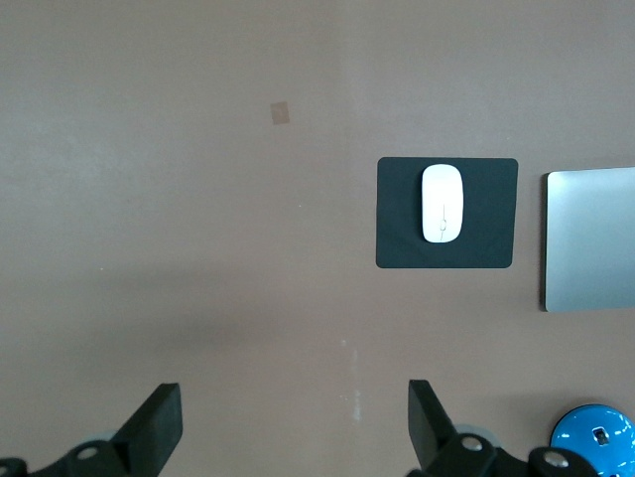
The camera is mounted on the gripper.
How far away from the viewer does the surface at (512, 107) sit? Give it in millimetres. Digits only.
549
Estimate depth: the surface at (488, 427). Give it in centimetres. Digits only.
62.2
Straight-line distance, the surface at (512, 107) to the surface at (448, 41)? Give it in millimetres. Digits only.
131
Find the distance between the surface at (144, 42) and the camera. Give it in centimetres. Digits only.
52.1
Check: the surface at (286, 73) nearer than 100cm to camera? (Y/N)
Y
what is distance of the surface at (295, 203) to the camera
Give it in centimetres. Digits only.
55.9
